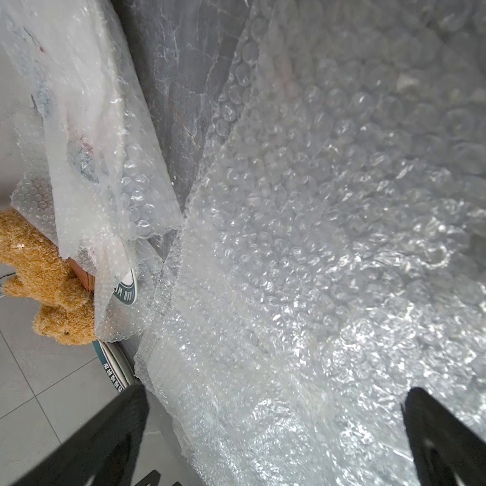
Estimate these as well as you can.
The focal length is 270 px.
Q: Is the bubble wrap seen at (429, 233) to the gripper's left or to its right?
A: right
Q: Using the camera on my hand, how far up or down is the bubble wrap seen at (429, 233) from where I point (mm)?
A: 42 mm up
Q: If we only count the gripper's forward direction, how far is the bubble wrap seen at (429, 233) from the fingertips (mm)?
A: 39 mm
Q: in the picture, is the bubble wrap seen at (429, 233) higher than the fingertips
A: yes
